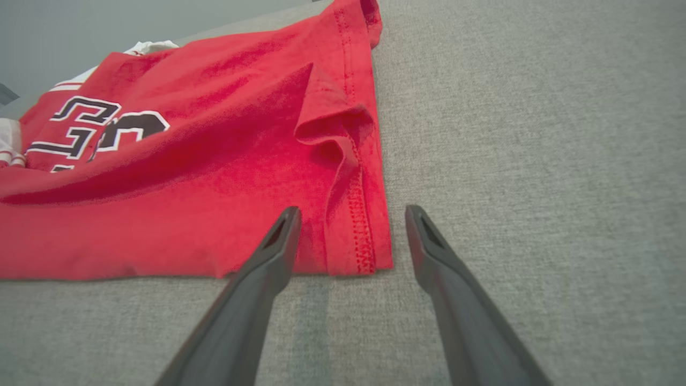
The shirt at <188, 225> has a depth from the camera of 136 mm.
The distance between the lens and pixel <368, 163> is 132 mm.
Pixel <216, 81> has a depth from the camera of 200 mm.
